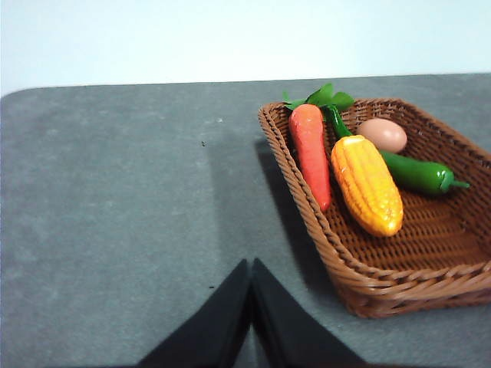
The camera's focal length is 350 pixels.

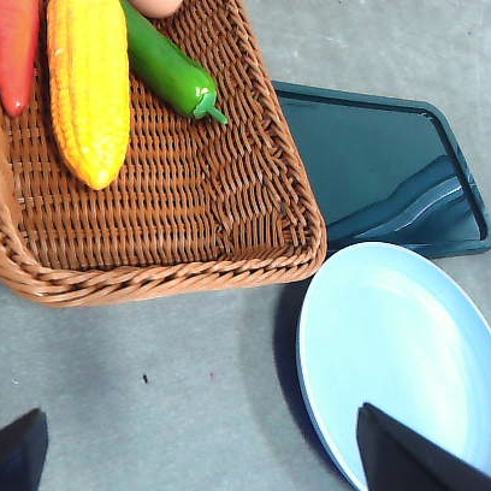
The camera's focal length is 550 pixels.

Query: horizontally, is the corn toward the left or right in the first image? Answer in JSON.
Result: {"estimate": "right"}
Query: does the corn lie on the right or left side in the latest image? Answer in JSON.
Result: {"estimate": "left"}
